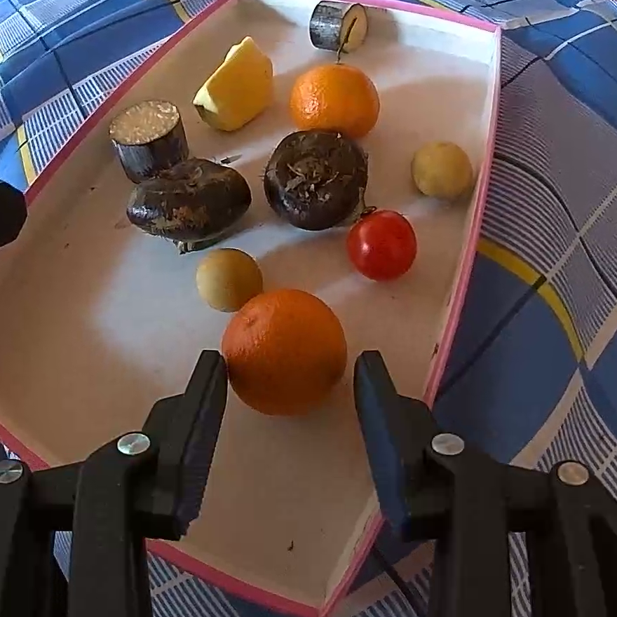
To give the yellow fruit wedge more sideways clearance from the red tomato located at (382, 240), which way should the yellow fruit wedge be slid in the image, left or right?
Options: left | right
left
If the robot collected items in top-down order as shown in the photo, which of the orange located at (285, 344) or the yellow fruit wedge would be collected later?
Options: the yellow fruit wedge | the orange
the orange
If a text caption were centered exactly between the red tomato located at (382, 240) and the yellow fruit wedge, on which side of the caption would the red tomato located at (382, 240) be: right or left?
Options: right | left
right
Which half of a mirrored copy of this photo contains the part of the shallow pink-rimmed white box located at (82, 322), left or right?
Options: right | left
right
